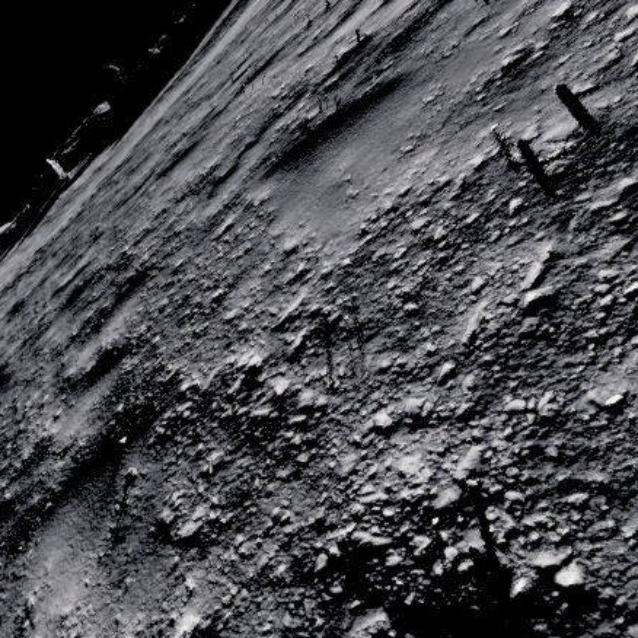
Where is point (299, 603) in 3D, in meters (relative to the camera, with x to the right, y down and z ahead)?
(-0.06, 0.78, 1.29)

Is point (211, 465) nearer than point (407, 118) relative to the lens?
Yes

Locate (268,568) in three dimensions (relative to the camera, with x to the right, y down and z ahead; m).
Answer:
(-0.16, 0.76, 1.42)

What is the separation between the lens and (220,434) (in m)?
2.00

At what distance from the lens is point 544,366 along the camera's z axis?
123cm

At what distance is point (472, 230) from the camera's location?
1689 millimetres

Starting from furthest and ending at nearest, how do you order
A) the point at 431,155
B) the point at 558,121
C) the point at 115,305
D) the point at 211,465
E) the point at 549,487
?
1. the point at 115,305
2. the point at 431,155
3. the point at 211,465
4. the point at 558,121
5. the point at 549,487

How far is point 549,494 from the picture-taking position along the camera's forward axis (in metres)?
1.05

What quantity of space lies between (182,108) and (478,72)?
35.0 ft

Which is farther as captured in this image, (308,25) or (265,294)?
(308,25)

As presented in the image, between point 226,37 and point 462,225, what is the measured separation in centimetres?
2089

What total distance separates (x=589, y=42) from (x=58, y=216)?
27.6 metres

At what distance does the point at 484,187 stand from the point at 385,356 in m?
0.75

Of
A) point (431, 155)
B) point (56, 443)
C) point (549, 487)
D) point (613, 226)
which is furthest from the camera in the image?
point (56, 443)

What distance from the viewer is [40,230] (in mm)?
27774

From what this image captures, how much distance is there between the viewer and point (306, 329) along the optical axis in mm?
2019

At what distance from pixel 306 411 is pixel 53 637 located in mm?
1531

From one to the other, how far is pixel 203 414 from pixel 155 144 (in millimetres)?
9994

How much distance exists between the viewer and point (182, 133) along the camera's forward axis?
8.17m

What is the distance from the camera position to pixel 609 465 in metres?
1.01

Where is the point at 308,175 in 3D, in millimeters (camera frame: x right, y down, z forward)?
(-80, -931, 3014)

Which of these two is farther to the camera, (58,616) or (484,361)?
(58,616)

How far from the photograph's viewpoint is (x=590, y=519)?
98 cm
